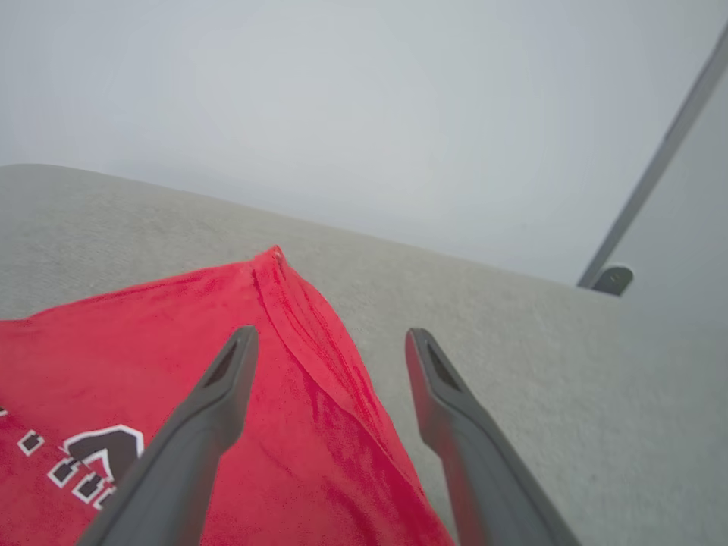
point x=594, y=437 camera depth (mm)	252
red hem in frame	Yes
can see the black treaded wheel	No
